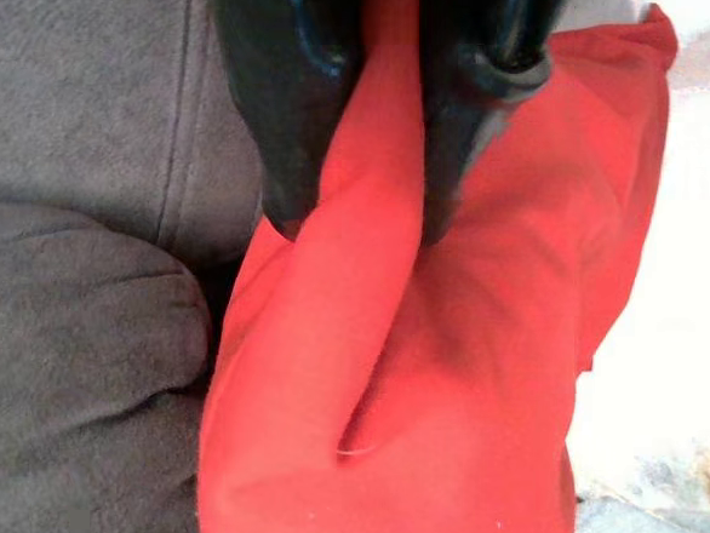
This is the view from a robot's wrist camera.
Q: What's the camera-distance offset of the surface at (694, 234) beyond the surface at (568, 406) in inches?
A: 16.5
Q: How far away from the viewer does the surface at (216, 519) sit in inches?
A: 2.8
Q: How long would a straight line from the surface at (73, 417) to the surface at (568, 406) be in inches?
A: 4.4
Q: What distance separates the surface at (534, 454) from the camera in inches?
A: 3.6
